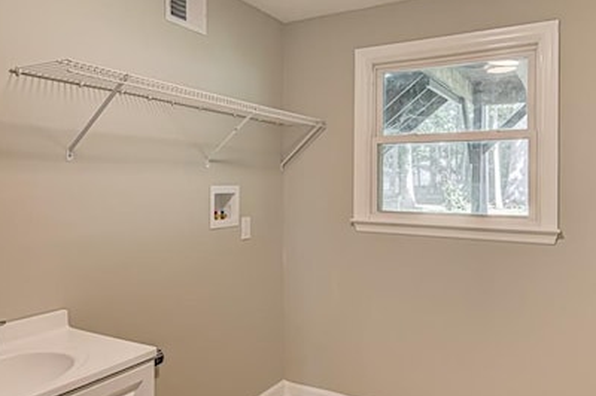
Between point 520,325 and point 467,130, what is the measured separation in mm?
1061

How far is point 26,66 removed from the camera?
1.72 metres

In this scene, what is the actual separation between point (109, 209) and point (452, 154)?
1.89 meters

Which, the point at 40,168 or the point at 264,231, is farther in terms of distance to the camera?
the point at 264,231

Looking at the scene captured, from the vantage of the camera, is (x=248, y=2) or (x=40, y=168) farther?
(x=248, y=2)

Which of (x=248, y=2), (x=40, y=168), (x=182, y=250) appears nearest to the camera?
(x=40, y=168)

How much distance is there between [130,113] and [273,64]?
130 centimetres

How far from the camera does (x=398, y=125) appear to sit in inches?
122

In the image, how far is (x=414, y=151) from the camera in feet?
10.0

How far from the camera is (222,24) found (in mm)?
2733

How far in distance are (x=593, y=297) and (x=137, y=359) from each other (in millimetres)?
2162

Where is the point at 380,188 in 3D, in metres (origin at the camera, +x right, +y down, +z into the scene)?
(0.50, -0.06, 3.16)

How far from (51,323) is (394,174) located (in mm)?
2066

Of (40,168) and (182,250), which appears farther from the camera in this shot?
(182,250)

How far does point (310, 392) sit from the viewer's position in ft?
10.8

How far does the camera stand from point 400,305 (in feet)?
9.96

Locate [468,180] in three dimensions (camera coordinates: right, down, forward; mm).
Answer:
(938, -98, 2907)

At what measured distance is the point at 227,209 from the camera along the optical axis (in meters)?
2.84

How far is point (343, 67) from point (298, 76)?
31 centimetres

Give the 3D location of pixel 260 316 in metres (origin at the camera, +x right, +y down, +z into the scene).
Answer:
(-0.24, 0.72, 3.13)

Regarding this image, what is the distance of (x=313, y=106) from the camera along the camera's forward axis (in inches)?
128

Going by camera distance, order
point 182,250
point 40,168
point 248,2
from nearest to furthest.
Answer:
point 40,168, point 182,250, point 248,2

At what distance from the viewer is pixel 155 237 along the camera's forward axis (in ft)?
7.57
